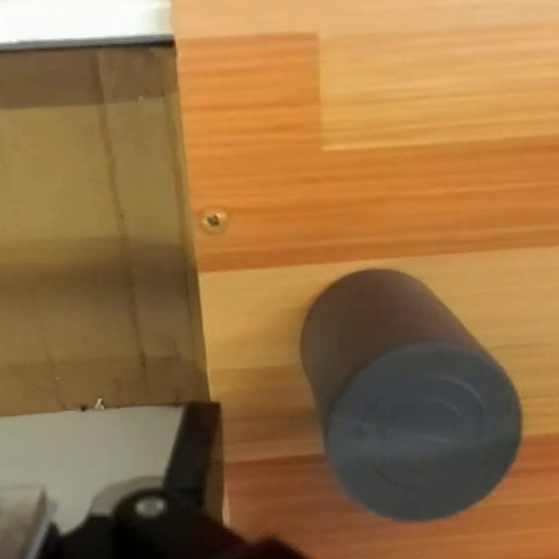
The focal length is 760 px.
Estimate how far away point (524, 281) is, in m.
0.220
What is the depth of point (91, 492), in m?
0.266
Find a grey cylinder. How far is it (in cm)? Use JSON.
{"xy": [415, 399], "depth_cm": 15.7}
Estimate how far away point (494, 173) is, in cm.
20.9
